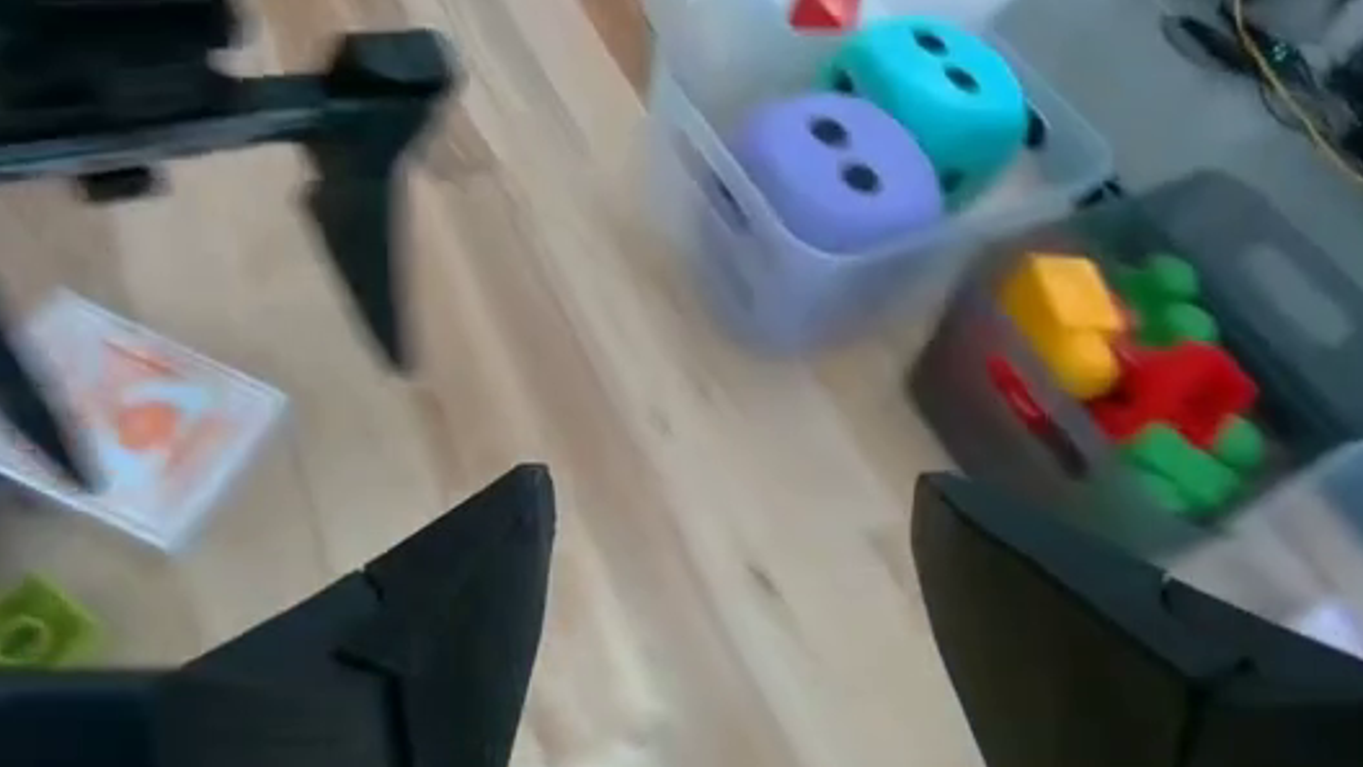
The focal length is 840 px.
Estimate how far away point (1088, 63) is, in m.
2.38
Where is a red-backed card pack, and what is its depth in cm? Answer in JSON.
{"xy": [109, 429], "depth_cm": 28.3}
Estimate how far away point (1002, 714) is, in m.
0.08
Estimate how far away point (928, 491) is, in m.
0.10
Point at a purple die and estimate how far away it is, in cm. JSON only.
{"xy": [824, 158], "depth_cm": 34.3}
